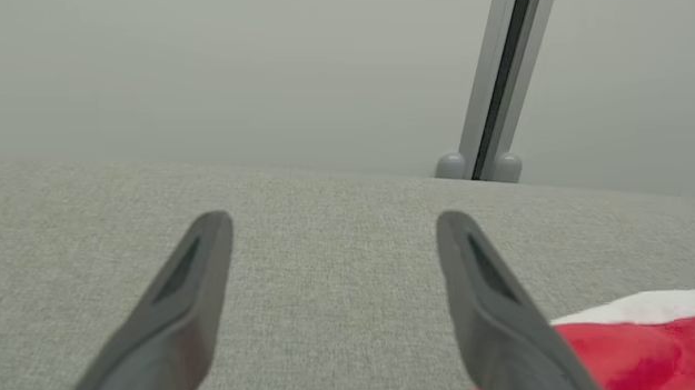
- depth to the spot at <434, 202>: 15.2 inches
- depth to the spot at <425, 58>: 28.1 inches
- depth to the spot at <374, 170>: 31.1 inches
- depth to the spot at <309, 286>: 11.3 inches
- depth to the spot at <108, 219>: 13.0 inches
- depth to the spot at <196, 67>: 27.8 inches
